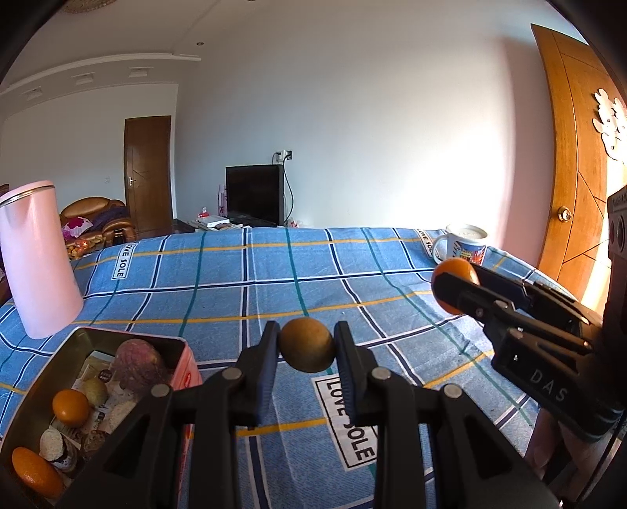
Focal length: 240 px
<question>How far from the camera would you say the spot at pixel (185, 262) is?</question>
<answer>0.37 meters.</answer>
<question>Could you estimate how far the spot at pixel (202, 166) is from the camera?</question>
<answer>2.74 meters.</answer>
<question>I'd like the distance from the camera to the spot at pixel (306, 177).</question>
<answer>1.62 meters.</answer>
